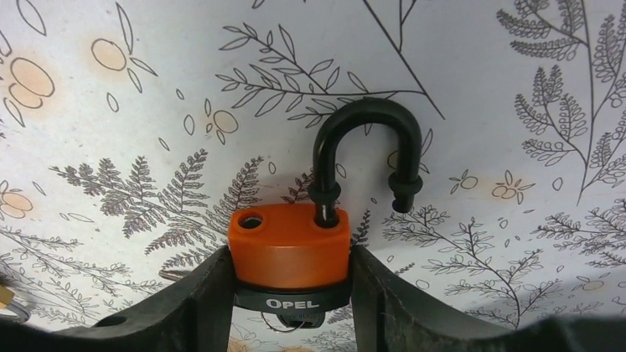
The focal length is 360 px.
**Side offset from my fingertips to the black shackle at <368, 111>? Give it in centimeters. Reply in plain English.**
For the black shackle at <368, 111>: 2.1cm right.

**distance camera the black shackle at <368, 111>
Give it in centimeters. Reply in plain English.**
It's 9.7cm away.

**Looking at this frame, how far are the fingertips from the orange padlock at <289, 238>? Give it in centimeters. Reply in plain English.**
Close to 2.8cm.

